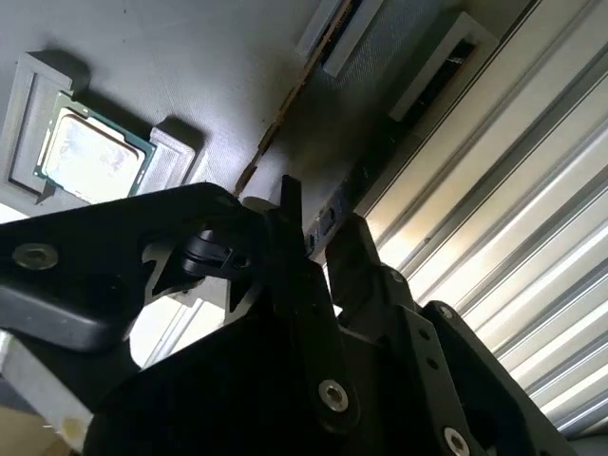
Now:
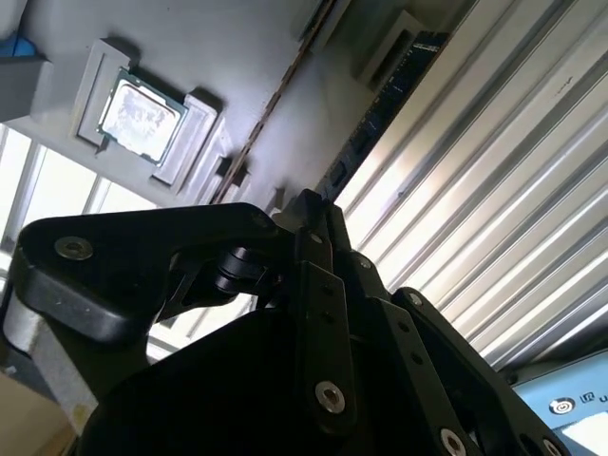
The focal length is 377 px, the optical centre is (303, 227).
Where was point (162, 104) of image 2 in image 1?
[121, 140]
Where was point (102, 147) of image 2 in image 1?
[44, 195]
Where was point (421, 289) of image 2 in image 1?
hidden
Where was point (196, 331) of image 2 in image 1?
hidden
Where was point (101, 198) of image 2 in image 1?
hidden
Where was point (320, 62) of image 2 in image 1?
[335, 84]
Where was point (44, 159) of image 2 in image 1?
out of view
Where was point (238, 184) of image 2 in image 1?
hidden
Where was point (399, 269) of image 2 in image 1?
hidden
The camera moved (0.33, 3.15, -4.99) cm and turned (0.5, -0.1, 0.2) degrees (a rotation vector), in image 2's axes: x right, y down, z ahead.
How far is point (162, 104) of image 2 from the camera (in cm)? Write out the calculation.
In image 1: (121, 140)
Lens distortion: small
Corrected for the turn = (121, 140) rotated by (-0.5, 0.1, -0.2) degrees = (122, 144)
Parallax in x = 122 - 162 = -40 px
Pixels from centre = 122 - 303 = -181 px
Depth = (focal length * move right - pixels from centre * move ahead) / parallax = (377 * 0.33 - (-181) * (-4.99)) / (-40) = (124.41 - 903.19) / (-40) = -778.78 / (-40) = 19.5 cm
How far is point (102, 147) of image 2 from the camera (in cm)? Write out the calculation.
In image 1: (44, 195)
Lens distortion: small
Corrected for the turn = (44, 195) rotated by (-0.5, 0.1, -0.2) degrees = (45, 199)
Parallax in x = 45 - 102 = -57 px
Pixels from centre = 45 - 303 = -258 px
Depth = (focal length * move right - pixels from centre * move ahead) / parallax = (377 * 0.33 - (-258) * (-4.99)) / (-57) = (124.41 - 1287.42) / (-57) = -1163.01 / (-57) = 20.4 cm
